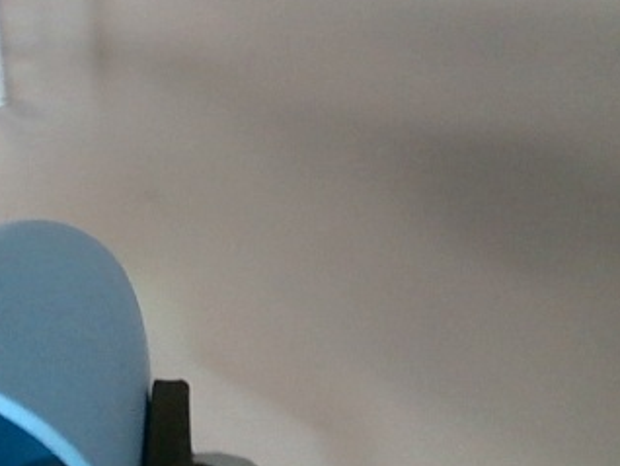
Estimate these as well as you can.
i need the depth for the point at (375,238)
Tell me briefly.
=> Approximately 24.0 in.
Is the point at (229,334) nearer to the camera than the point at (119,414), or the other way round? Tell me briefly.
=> Pretty sure it's the point at (119,414).
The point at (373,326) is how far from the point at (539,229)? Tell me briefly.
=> 6.7 in
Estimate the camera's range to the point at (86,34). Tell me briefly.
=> I'd say 30.2 in.
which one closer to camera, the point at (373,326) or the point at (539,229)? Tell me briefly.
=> The point at (539,229).
